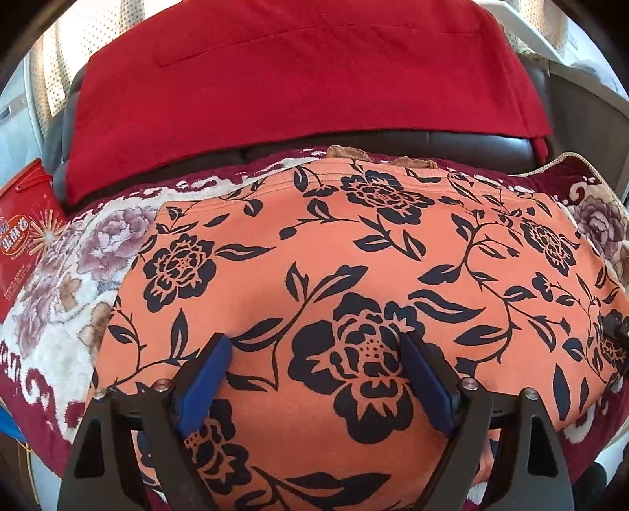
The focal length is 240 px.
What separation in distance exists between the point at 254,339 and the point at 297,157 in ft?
0.808

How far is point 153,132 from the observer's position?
0.325 m

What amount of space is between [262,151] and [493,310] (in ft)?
1.250

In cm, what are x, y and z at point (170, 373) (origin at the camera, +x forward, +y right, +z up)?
(10.5, -7.8, -5.8)

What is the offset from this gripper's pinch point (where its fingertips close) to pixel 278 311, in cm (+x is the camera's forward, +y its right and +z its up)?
(-1.7, -1.7, 1.4)

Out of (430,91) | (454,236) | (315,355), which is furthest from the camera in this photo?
(430,91)

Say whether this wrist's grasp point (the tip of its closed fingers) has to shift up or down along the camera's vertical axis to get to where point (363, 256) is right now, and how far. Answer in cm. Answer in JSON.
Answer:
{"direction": "up", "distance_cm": 4.0}

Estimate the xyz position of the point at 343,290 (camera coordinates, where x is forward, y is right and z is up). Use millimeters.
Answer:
(115, 14, -11)

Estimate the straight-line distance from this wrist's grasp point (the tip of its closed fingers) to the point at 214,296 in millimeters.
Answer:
60

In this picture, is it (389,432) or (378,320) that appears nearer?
(389,432)

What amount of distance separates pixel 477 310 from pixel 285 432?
0.108 metres

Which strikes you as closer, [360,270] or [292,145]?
[360,270]

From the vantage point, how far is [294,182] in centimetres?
19.3

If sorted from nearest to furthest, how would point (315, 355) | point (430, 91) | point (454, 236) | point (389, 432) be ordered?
point (389, 432)
point (315, 355)
point (454, 236)
point (430, 91)

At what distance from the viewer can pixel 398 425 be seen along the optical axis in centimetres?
7.1

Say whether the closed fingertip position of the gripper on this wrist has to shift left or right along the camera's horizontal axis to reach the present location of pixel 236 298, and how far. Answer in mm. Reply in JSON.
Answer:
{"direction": "left", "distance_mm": 42}

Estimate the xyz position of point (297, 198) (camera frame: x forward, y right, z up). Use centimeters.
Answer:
(17.8, -1.3, 5.2)

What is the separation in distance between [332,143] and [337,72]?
0.136m

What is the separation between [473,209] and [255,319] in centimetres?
18.8

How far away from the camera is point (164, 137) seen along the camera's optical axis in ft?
1.087

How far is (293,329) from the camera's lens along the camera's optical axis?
0.106 meters

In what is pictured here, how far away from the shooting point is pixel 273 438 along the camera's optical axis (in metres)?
0.074

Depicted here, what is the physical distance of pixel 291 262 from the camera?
0.131 metres

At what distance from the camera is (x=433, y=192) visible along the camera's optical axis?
0.612 feet

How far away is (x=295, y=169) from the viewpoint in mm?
199

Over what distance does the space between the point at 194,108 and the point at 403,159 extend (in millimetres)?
363

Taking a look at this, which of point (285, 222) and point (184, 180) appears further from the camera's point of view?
point (184, 180)
